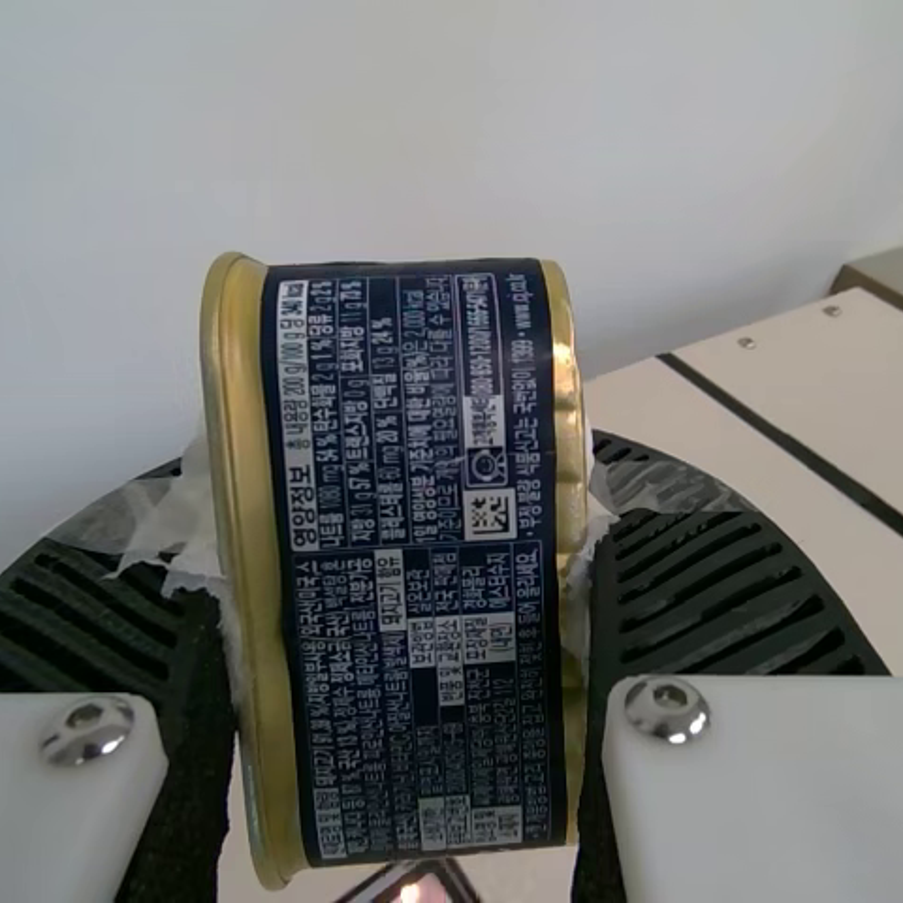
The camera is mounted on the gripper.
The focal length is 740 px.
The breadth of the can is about five centimetres.
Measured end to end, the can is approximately eight centimetres.
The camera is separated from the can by ten centimetres.
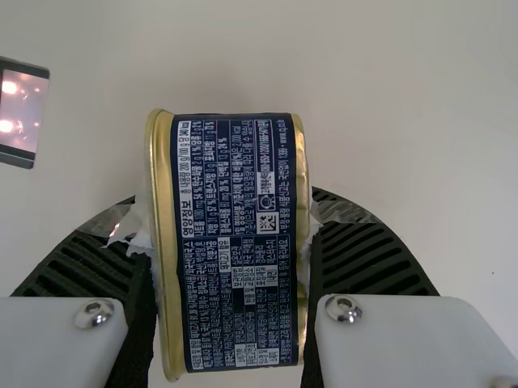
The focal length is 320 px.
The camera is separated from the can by ten centimetres.
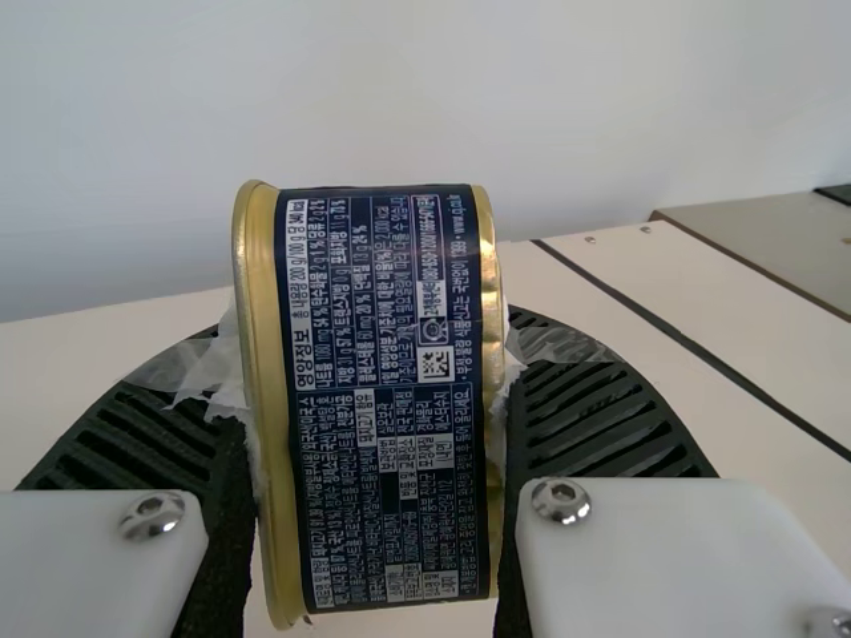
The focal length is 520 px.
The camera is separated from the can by ten centimetres.
